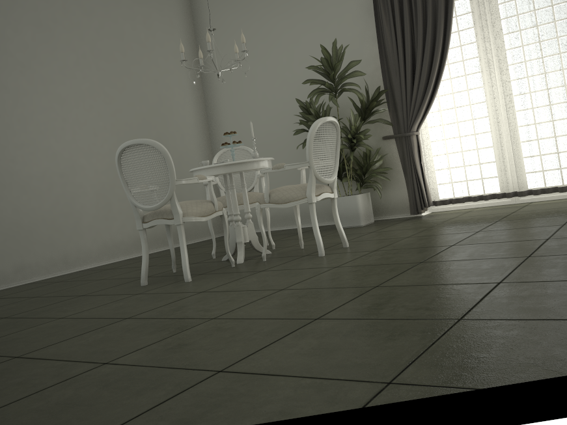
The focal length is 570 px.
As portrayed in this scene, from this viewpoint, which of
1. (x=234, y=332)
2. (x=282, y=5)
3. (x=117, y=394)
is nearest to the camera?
(x=117, y=394)

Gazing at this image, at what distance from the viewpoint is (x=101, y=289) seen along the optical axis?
14.8 ft

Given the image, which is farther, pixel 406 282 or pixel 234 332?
pixel 406 282

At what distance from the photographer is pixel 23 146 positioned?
5.94 m

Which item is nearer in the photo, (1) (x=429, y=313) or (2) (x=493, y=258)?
(1) (x=429, y=313)

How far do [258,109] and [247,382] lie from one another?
6.21 metres

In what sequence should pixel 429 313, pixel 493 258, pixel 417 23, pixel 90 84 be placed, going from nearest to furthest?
1. pixel 429 313
2. pixel 493 258
3. pixel 417 23
4. pixel 90 84

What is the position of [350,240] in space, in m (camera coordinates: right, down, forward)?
(0.60, 0.25, 5.18)

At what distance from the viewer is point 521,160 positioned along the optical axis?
5.81 meters

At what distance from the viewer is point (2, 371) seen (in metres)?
2.42

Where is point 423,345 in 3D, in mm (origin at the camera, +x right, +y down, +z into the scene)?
(451, 426, 1877)

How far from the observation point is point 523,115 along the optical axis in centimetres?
572

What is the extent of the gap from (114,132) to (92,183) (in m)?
0.71

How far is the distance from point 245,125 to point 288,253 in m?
3.37

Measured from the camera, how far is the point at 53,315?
3.64 meters

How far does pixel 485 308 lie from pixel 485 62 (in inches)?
174

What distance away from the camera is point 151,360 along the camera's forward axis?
223cm

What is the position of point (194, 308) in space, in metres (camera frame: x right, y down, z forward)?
(-0.47, 0.51, 3.12)

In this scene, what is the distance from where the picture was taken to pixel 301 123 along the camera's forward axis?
21.5ft

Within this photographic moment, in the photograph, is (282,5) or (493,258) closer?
(493,258)

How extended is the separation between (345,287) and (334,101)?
11.0 ft

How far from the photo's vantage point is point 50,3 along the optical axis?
20.7 ft

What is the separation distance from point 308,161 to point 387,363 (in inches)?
107
